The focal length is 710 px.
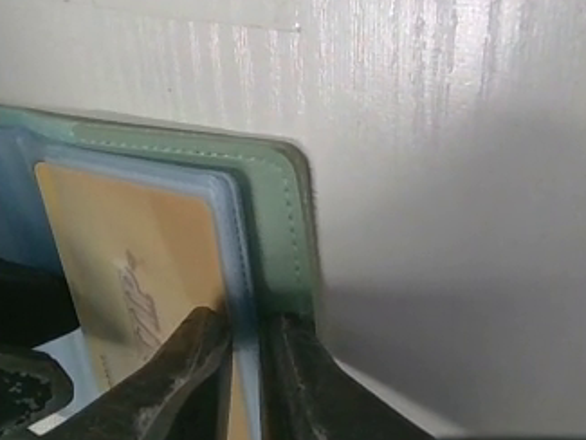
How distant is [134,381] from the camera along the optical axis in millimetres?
97

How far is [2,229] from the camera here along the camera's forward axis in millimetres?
197

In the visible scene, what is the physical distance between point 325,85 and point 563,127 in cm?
3.9

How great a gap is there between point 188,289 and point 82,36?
59mm

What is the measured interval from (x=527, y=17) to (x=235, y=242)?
7.0cm

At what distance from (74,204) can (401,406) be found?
0.286 ft

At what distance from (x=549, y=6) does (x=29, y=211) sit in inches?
5.48

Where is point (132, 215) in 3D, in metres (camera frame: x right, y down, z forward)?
(-0.036, -0.001, 0.155)

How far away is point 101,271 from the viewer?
0.172m

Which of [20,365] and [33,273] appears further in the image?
[33,273]

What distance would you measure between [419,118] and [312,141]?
0.071 feet

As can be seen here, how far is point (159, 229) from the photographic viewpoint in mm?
152

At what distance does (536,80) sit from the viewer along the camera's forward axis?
0.101m

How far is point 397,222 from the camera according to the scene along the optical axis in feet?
0.412

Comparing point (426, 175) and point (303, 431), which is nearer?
point (303, 431)

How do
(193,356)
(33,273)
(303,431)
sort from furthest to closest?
(33,273), (193,356), (303,431)

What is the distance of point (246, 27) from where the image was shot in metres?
0.125

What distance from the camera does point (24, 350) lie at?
16.4 centimetres

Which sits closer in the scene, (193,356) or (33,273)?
(193,356)

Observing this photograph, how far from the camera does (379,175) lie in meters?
0.123

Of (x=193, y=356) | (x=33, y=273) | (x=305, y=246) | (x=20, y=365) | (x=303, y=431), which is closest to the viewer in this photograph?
(x=303, y=431)

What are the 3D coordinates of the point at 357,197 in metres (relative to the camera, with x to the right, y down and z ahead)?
(0.011, -0.004, 0.128)

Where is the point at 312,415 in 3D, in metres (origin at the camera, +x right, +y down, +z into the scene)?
(0.002, 0.024, 0.086)
